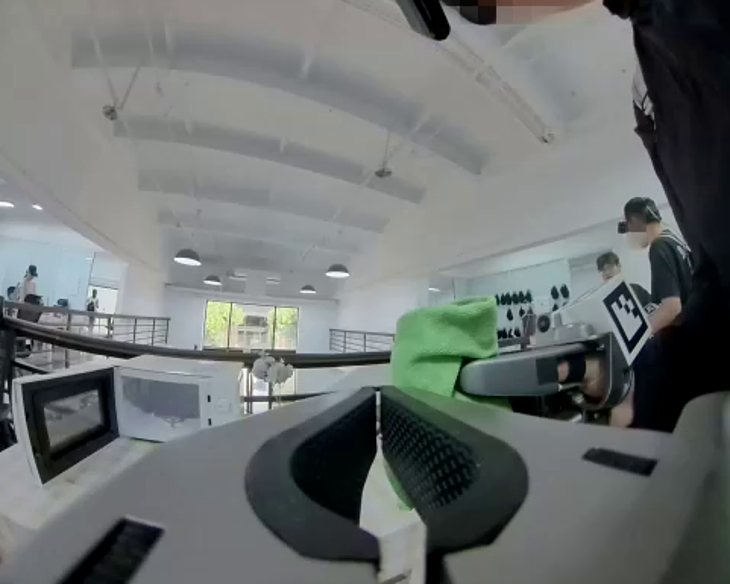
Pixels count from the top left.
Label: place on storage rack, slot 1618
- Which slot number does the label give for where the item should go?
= Slot 1618
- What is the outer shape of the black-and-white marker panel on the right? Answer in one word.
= Square
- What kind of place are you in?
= A large, bright indoor room
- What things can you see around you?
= I can see an open white microwave, a green cloth, a black-and-white marker, railings, hanging lamps, windows and some people.
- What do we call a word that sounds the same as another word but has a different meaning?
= A word that sounds like another but has a different meaning is called a homophone.
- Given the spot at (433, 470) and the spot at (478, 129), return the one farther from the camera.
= spot at (478, 129)
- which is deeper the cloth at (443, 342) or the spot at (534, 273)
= spot at (534, 273)
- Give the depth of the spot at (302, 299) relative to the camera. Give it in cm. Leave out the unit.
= 656
